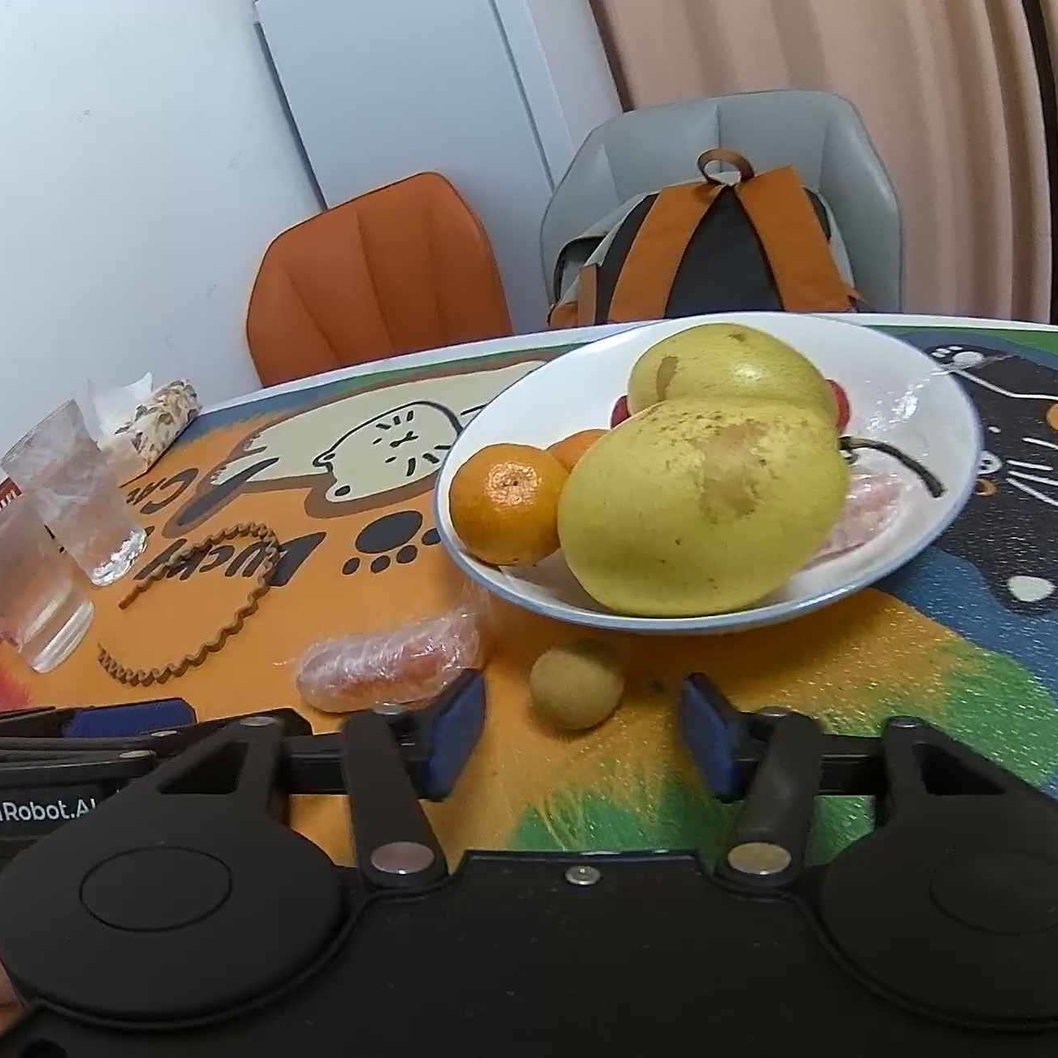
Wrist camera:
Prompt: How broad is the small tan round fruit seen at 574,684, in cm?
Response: Around 2.8 centimeters across.

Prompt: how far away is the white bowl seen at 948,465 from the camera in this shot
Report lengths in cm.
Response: Looks like 16.9 centimeters.

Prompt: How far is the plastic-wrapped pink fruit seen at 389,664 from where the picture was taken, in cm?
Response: Around 18.7 centimeters.

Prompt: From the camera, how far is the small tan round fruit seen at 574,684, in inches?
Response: It's roughly 6.5 inches from the lens.

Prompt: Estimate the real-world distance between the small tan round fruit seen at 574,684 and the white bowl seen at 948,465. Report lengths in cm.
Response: Roughly 13.6 centimeters.

